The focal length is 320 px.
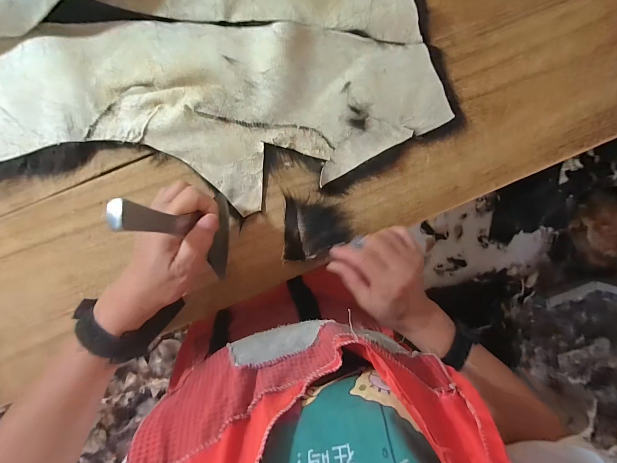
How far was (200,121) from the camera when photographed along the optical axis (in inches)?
14.33

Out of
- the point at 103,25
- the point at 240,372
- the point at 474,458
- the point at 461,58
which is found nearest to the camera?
the point at 474,458

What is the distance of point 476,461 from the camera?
0.213m

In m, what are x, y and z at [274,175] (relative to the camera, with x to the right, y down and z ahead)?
(-0.042, -0.070, 0.392)

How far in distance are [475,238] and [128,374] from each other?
65.07 inches

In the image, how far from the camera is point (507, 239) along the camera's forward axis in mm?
1478

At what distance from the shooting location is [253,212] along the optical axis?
0.389 m

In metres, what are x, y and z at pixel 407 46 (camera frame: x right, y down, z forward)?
(0.121, -0.229, 0.383)

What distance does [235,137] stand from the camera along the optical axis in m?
0.373

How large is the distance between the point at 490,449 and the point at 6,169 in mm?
521

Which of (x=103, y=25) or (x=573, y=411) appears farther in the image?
(x=573, y=411)

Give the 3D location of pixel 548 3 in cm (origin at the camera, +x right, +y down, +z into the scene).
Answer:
(31.4, -29.8, 40.2)

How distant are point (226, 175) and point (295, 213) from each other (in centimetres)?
9.4

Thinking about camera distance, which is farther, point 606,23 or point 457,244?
point 457,244

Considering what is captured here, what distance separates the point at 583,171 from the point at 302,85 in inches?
64.00

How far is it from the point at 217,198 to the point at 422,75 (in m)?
0.291

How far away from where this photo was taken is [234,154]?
1.237 feet

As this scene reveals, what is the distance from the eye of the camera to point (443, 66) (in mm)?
393

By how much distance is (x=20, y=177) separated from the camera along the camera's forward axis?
1.181 ft

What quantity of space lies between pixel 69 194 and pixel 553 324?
1.964m

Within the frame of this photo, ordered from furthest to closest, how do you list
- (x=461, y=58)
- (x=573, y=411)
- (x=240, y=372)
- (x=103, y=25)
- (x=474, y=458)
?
(x=573, y=411)
(x=461, y=58)
(x=103, y=25)
(x=240, y=372)
(x=474, y=458)

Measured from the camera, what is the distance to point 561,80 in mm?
413

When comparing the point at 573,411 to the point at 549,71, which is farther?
the point at 573,411
